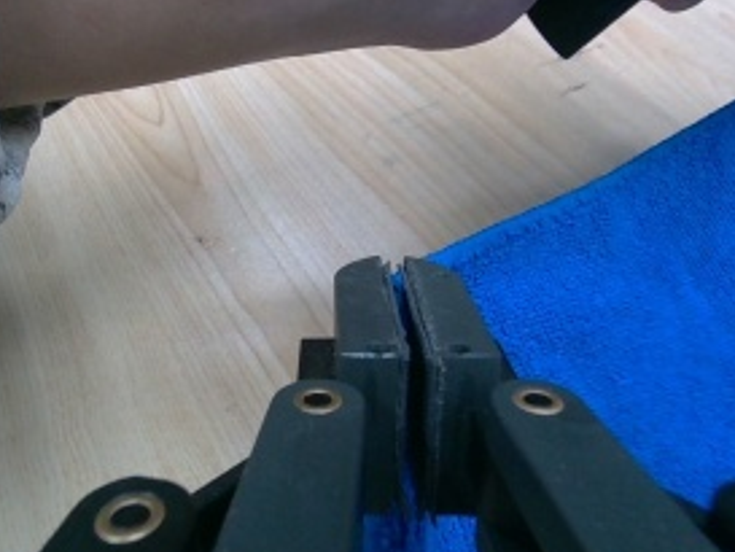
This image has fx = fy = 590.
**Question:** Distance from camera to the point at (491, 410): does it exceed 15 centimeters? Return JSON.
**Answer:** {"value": false}

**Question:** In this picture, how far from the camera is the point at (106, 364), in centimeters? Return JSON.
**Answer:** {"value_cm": 17.5}

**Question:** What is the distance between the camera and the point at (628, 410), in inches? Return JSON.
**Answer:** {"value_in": 6.8}

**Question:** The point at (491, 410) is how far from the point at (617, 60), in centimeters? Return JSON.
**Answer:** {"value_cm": 26.9}

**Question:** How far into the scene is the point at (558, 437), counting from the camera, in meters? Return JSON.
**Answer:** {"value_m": 0.065}

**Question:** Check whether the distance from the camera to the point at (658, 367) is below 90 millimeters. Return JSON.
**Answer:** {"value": false}

